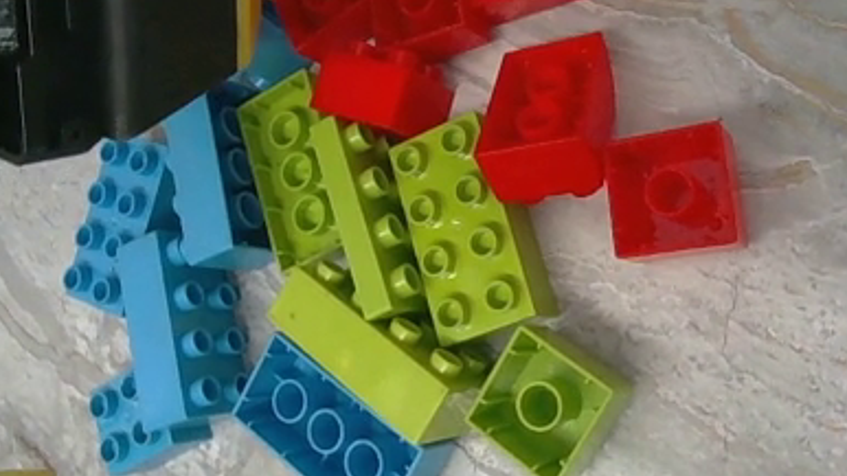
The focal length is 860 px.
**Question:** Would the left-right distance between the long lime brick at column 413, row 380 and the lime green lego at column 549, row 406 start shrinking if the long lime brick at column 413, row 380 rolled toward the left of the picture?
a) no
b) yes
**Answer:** a

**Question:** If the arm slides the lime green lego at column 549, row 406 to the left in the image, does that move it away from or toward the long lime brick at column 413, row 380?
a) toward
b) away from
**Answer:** a

